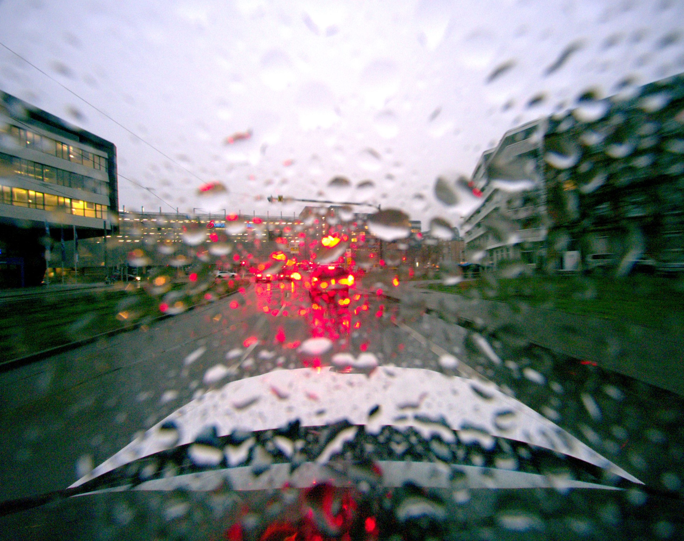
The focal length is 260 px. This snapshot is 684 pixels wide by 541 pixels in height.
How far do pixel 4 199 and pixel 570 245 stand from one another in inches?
2598

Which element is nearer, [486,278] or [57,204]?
[486,278]

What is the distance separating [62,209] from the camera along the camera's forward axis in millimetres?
38317

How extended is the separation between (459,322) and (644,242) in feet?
108

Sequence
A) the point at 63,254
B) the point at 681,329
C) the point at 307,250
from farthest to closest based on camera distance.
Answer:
the point at 307,250
the point at 63,254
the point at 681,329

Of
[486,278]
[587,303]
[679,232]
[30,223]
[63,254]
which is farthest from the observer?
[30,223]

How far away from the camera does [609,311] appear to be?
682cm

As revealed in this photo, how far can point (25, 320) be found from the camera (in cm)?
815

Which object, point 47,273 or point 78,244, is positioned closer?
point 47,273

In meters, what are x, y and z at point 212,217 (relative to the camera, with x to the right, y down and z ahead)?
(-11.14, -4.23, 21.23)

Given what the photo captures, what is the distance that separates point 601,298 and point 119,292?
29158 millimetres

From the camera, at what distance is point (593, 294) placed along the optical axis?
981cm

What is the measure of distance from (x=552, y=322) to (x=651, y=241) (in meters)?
32.2

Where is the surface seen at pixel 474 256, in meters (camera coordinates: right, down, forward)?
(31.81, -2.95, 63.69)

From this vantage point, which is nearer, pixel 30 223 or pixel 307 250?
pixel 30 223

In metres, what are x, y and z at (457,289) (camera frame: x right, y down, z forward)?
(6.15, 1.11, 14.23)

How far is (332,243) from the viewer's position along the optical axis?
30.8 meters

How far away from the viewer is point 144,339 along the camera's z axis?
5670mm

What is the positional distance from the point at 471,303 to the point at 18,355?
11391mm

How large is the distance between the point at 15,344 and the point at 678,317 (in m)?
14.2

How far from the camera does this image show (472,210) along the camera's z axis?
57632 millimetres

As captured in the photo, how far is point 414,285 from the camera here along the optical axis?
59.2 ft

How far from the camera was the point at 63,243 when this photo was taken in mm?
27303
